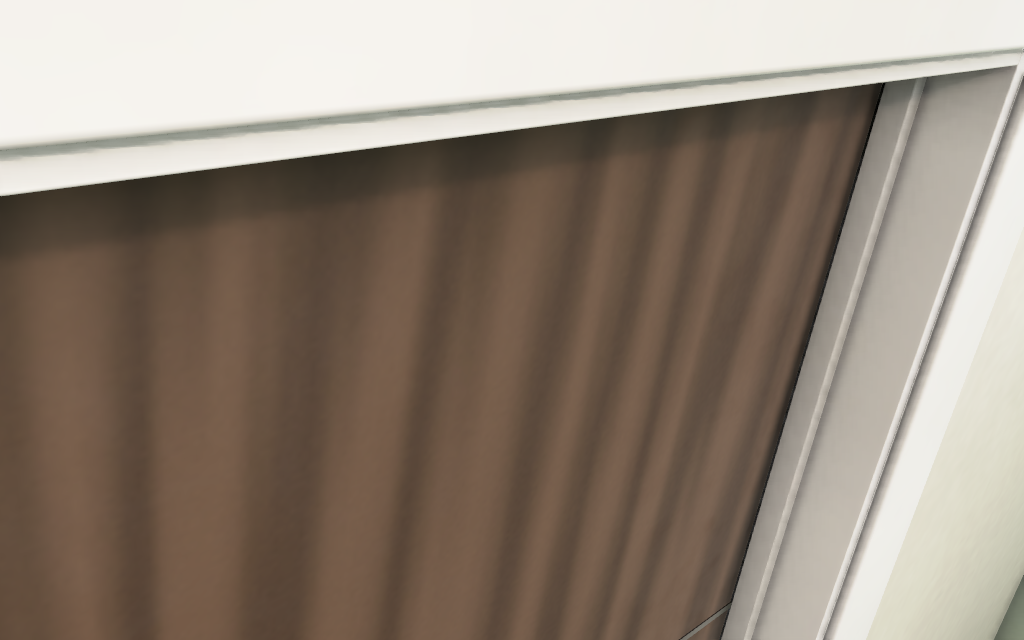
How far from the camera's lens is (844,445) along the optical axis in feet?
1.91

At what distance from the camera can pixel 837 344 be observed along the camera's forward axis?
0.56 m

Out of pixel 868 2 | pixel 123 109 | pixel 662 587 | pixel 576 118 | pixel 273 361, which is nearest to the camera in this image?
pixel 123 109

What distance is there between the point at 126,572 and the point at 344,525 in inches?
3.23

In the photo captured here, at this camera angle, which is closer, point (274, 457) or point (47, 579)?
point (47, 579)

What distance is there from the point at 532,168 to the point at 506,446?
0.400 ft

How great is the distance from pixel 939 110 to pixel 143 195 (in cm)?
41.0

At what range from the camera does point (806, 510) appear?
613mm

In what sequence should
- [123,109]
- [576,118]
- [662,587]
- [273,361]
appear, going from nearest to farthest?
[123,109]
[576,118]
[273,361]
[662,587]

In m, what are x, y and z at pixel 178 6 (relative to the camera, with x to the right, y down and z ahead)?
(-0.056, -0.052, 0.162)

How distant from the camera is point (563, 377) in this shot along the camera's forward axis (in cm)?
41.3

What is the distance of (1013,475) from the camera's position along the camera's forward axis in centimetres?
87.6

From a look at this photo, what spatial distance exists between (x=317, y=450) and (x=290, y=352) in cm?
4.3

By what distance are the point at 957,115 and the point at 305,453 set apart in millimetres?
372

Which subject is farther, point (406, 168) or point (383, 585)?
point (383, 585)

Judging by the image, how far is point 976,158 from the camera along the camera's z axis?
49.2 cm

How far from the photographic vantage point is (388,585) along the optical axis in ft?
1.26

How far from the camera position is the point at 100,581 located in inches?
11.25

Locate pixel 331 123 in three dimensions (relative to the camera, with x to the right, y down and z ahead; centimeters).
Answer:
(-3.8, -4.1, 20.3)

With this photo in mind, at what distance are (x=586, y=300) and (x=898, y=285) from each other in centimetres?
22.7

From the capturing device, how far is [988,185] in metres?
0.50

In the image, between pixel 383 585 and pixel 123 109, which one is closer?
pixel 123 109

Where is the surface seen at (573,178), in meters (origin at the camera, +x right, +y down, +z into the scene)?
(0.023, -0.053, 0.364)
